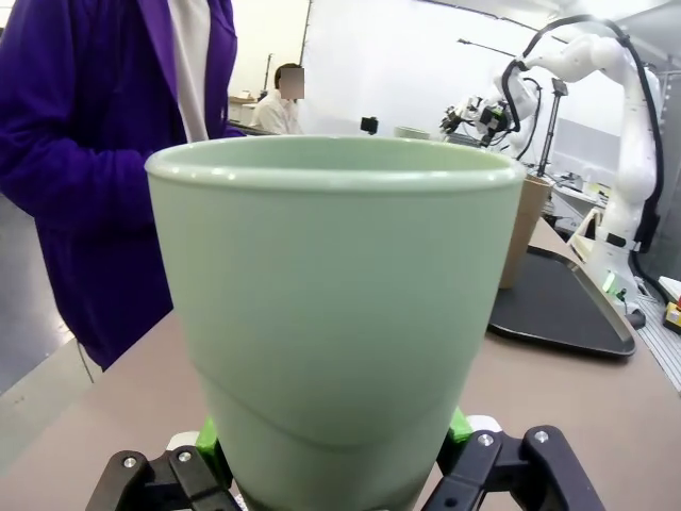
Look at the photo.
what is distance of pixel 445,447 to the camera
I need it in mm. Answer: 104 millimeters.
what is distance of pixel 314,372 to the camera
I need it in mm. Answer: 63 millimeters.
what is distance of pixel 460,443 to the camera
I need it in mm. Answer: 99 millimeters.
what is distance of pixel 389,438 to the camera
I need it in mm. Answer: 75 millimeters.
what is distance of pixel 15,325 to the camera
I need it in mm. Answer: 1457 millimeters.
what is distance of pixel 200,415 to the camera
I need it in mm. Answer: 242 millimeters.
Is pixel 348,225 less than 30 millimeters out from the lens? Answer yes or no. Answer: No.
